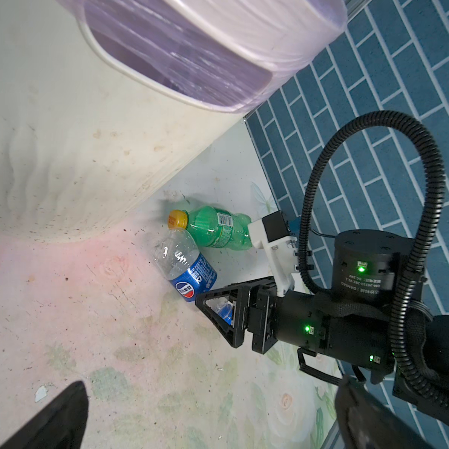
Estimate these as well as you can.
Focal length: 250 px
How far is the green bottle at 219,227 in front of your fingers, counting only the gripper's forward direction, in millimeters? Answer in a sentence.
Depth-wise, along the approach, the green bottle at 219,227 lies in front of the fingers by 296 mm.
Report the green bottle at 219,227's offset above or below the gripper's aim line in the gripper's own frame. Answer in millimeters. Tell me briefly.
Move 67 mm down.
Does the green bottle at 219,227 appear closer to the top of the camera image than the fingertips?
Yes.
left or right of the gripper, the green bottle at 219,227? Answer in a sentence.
In this image, the green bottle at 219,227 sits on the gripper's right.
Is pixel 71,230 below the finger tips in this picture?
No.
